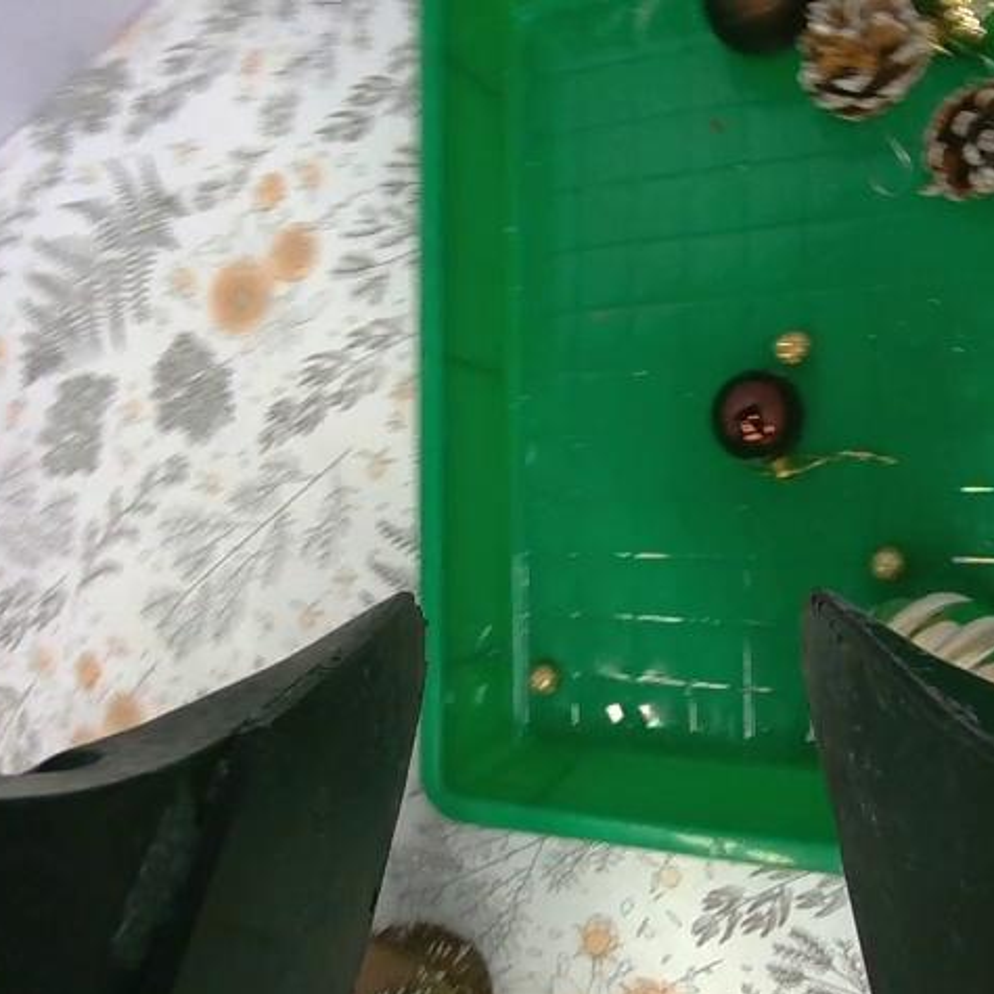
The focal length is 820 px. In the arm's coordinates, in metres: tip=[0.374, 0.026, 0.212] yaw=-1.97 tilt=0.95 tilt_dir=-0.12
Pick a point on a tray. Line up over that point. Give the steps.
Tray: at (643, 208)
Spot straight below the gripper: (789, 572)
Offset right in the picture ≈ -0.061 m
Offset up in the picture ≈ 0.159 m
Picture right, in the arm's axes = (cos(yaw), sin(yaw)) = (cos(-1.97), sin(-1.97)) = (-0.389, -0.921)
Picture up, in the arm's axes = (-sin(yaw), cos(yaw)) = (0.921, -0.389)
Move = offset right * picture right + offset up * picture up = -0.061 * (-0.389, -0.921) + 0.159 * (0.921, -0.389) = (0.170, -0.006) m
Goal = tip + move = (0.374, 0.026) + (0.170, -0.006) = (0.544, 0.020) m
Distance to move = sqrt(0.170^2 + (-0.006)^2) = 0.170 m
Already lined up (within 0.02 m)? 0.170 >= 0.02, so no
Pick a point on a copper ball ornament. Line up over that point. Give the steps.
Copper ball ornament: at (756, 409)
Spot straight below the gripper: (789, 572)
Offset right in the picture ≈ -0.007 m
Offset up in the picture ≈ 0.063 m
Picture right, in the arm's axes = (cos(yaw), sin(yaw)) = (cos(-1.97), sin(-1.97)) = (-0.389, -0.921)
Picture up, in the arm's axes = (-sin(yaw), cos(yaw)) = (0.921, -0.389)
Move = offset right * picture right + offset up * picture up = -0.007 * (-0.389, -0.921) + 0.063 * (0.921, -0.389) = (0.061, -0.018) m
Goal = tip + move = (0.374, 0.026) + (0.061, -0.018) = (0.435, 0.008) m
Distance to move = sqrt(0.061^2 + (-0.018)^2) = 0.064 m
Already lined up (within 0.02 m)? 0.064 >= 0.02, so no
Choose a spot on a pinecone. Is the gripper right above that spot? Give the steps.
Pinecone: at (988, 134)
Spot straight below the gripper: (789, 572)
Offset right in the picture ≈ 0.076 m
Offset up in the picture ≈ 0.151 m
Picture right, in the arm's axes = (cos(yaw), sin(yaw)) = (cos(-1.97), sin(-1.97)) = (-0.389, -0.921)
Picture up, in the arm's axes = (-sin(yaw), cos(yaw)) = (0.921, -0.389)
Move = offset right * picture right + offset up * picture up = 0.076 * (-0.389, -0.921) + 0.151 * (0.921, -0.389) = (0.110, -0.129) m
Goal = tip + move = (0.374, 0.026) + (0.110, -0.129) = (0.484, -0.103) m
Distance to move = sqrt(0.110^2 + (-0.129)^2) = 0.170 m
Lined up (within 0.02 m)? 0.170 >= 0.02, so no
